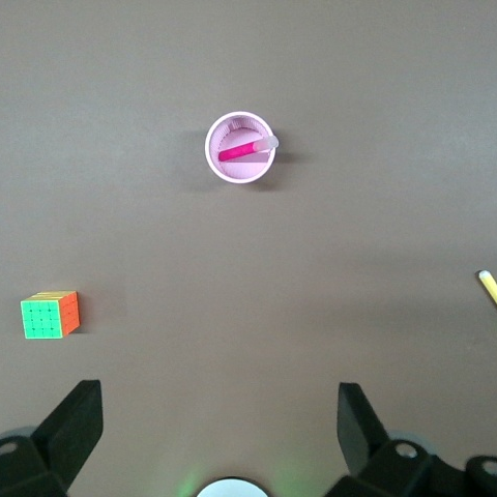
Measured in the wrist cam image, the pink cup @ (214, 157)'s vertical distance from the end effector's aim line is 0.158 m up.
In this image, the pink cup @ (214, 157) sits on the gripper's left.
For the fingertips to be even with the pink cup @ (214, 157), the arm must advance 0.402 m.
